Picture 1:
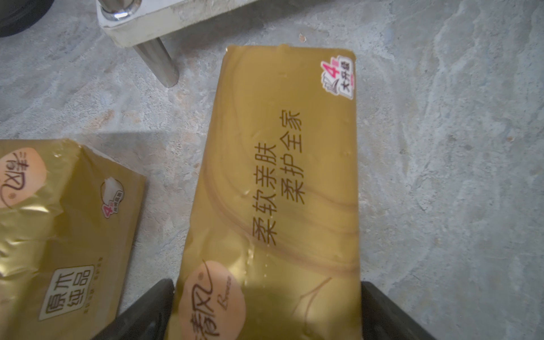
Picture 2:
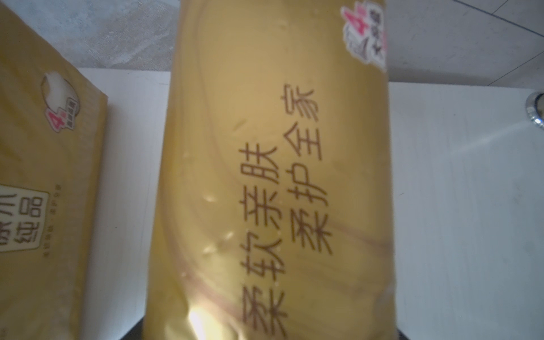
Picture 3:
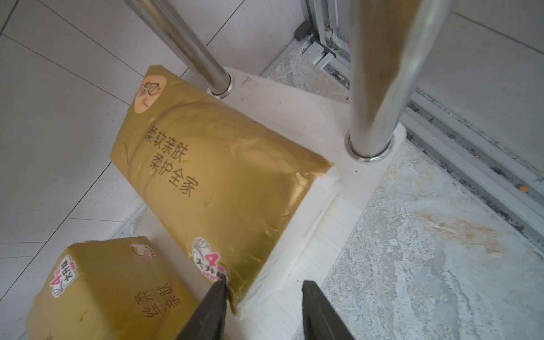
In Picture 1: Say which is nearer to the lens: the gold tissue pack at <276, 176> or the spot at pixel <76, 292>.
the gold tissue pack at <276, 176>
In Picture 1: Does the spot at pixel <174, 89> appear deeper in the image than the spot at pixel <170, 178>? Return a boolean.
true
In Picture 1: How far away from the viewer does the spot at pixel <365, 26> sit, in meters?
0.20 m
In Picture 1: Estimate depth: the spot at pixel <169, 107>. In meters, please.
0.20 m
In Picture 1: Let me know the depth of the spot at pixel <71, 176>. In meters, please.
0.11 m
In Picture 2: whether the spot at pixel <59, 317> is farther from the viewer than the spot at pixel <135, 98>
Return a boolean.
false
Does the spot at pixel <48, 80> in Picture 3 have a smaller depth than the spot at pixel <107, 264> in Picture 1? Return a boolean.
false
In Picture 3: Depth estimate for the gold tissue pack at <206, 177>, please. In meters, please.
0.10 m
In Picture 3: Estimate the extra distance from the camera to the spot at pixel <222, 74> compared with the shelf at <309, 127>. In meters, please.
0.03 m
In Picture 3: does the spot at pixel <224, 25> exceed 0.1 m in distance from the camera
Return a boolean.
true
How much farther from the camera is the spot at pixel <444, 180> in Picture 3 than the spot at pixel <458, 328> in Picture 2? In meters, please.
0.05 m
